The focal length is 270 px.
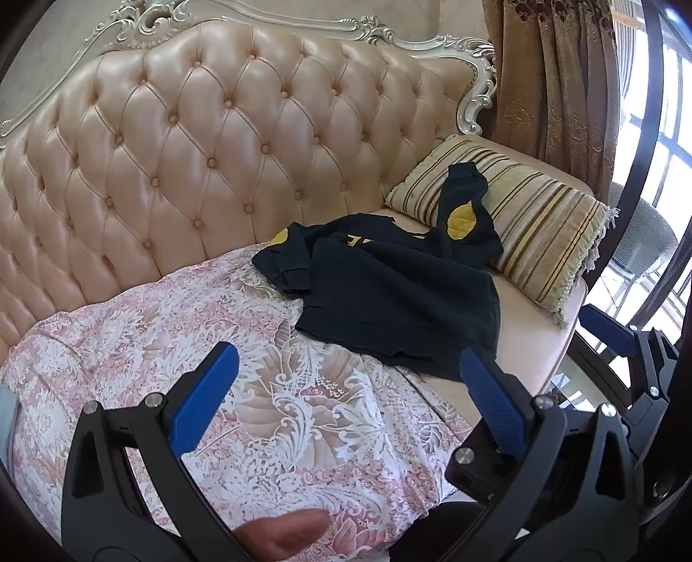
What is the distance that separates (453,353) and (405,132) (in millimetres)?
621

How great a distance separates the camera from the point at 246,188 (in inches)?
22.33

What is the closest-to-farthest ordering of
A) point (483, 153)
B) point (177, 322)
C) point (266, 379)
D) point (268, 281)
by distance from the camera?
1. point (266, 379)
2. point (177, 322)
3. point (268, 281)
4. point (483, 153)

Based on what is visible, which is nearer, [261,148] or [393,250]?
[393,250]

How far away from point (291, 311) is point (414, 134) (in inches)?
24.16

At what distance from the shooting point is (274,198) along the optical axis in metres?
0.613

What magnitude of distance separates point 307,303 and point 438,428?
26.6 centimetres

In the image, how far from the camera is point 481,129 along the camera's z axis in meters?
0.769

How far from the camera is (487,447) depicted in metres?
0.063

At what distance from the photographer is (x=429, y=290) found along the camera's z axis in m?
0.383

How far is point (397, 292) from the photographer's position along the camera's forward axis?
1.284ft

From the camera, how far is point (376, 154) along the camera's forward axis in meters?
0.671

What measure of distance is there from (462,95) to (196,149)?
2.815 feet

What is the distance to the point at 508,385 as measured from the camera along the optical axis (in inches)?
2.85

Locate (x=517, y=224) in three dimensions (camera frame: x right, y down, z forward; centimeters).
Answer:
(33.4, -9.2, 43.9)

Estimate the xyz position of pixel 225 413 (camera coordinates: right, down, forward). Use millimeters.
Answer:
(-148, 171, 263)

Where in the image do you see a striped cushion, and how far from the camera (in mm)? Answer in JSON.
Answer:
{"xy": [533, 230], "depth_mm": 418}

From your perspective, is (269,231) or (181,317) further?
(269,231)
